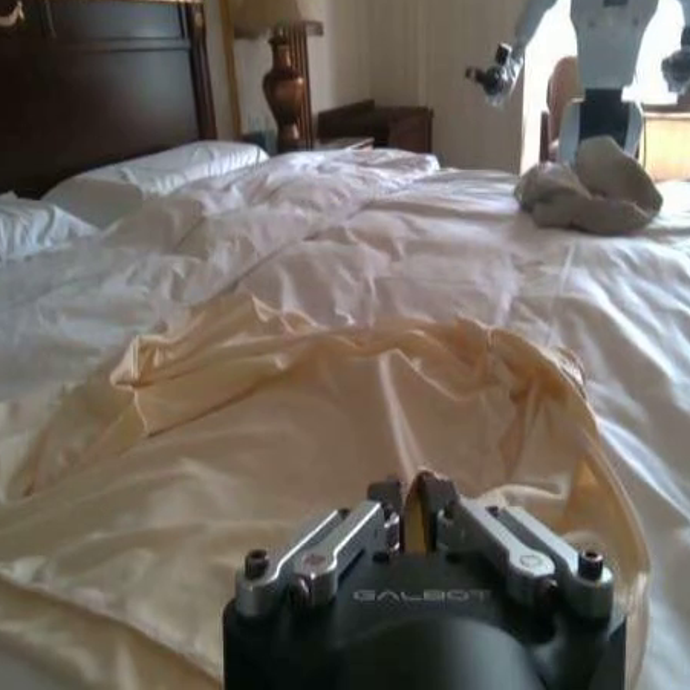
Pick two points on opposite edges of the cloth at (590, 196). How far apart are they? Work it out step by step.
Physical size ≈ 28.2 cm
Opposite edges: (537, 224), (641, 170)
Size in the image = sqrt((641 - 537)^2 + (224 - 170)^2) = 117 px
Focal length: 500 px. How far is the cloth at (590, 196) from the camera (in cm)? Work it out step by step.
Depth = focal length * physical size / size in the image = 500 * 28.2 / 117 = 120.5 cm
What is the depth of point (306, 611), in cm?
12.1
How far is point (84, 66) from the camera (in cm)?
175.4
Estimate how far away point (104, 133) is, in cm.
185.2
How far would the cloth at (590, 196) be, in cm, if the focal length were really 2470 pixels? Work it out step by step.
Depth = focal length * physical size / size in the image = 2470 * 28.2 / 117 = 595.3 cm
